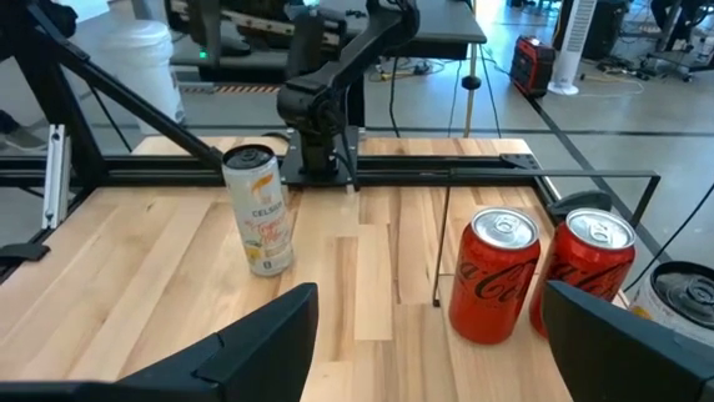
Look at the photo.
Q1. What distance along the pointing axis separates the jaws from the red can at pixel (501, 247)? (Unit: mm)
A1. 190mm.

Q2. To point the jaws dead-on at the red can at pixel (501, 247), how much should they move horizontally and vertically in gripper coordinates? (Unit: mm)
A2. Right by 69mm, then down by 69mm.

